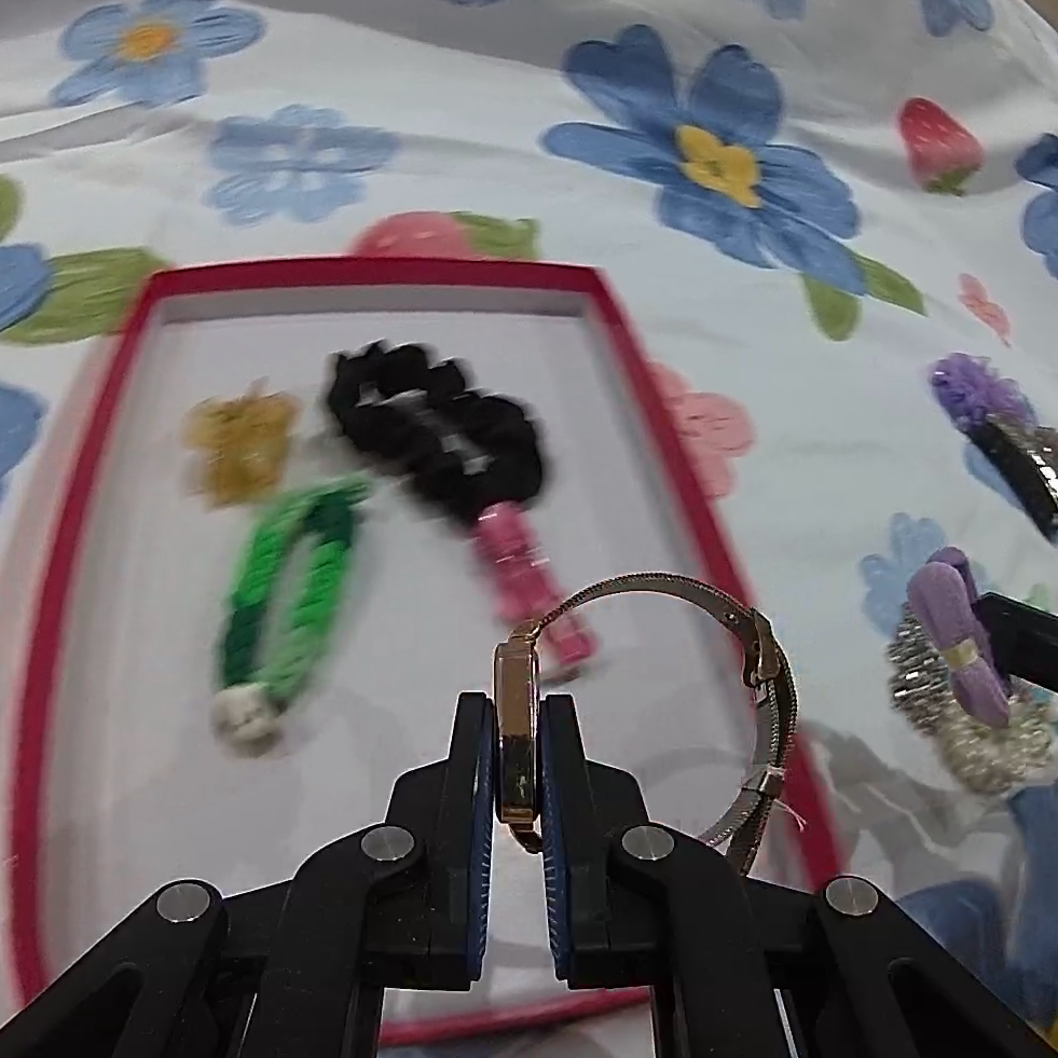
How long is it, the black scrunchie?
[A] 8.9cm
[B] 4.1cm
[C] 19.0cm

A

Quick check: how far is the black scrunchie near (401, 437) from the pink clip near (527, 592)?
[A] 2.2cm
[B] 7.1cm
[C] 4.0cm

B

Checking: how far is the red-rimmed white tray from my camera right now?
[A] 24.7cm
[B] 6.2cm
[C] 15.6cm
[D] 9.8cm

C

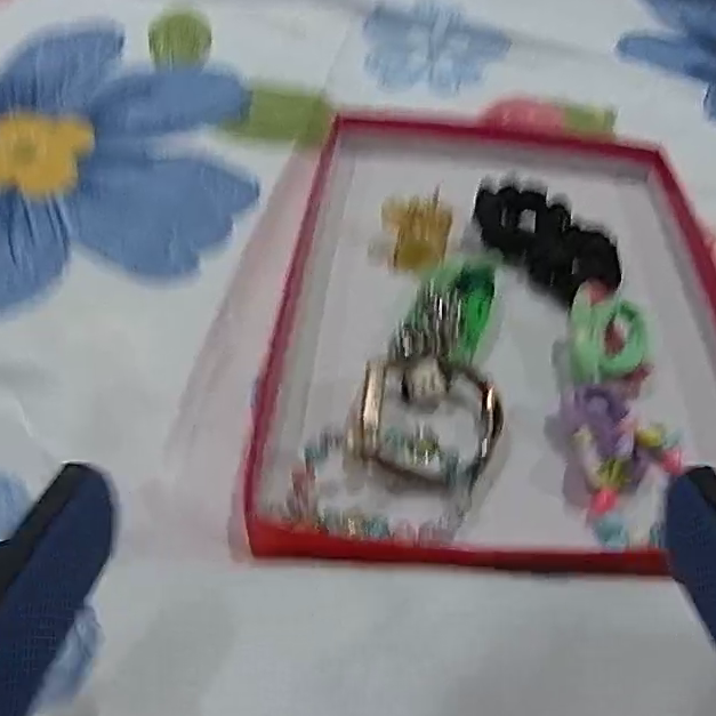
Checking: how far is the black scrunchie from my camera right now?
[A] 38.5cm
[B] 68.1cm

A

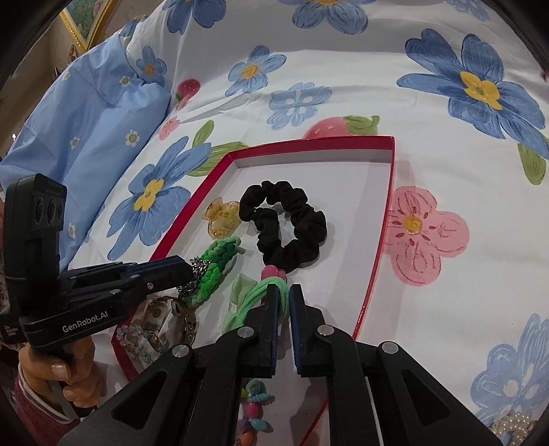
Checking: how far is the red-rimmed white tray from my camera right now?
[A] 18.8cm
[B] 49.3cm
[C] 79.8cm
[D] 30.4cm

A

